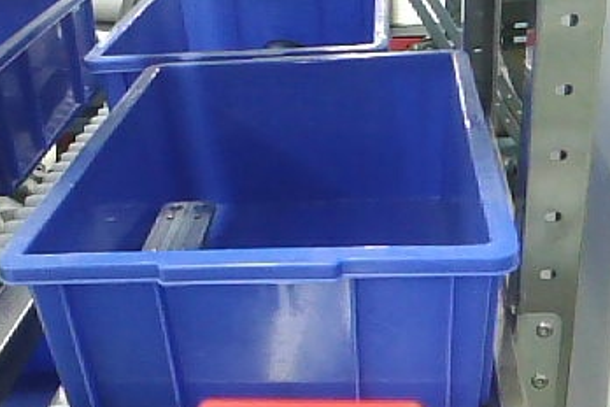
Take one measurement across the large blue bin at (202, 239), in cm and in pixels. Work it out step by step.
Actual size ≈ 34.4 cm
Endpoints: (12, 241), (516, 238)
Size in pixels = sqrt((516 - 12)^2 + (241 - 238)^2) = 504 px
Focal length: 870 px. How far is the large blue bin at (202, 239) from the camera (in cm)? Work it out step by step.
Depth = focal length * actual size / size in pixels = 870 * 34.4 / 504 = 59.4 cm
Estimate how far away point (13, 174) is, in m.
1.082
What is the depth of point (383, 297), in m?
0.582
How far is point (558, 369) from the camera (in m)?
0.761
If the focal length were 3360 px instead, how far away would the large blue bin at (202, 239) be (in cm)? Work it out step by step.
Depth = focal length * actual size / size in pixels = 3360 * 34.4 / 504 = 229.3 cm
